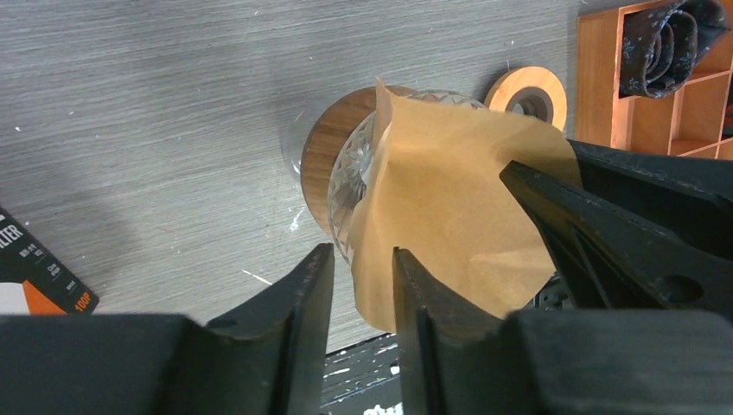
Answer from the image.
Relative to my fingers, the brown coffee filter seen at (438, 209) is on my right.
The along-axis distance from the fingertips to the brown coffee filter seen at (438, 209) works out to 1 inch.
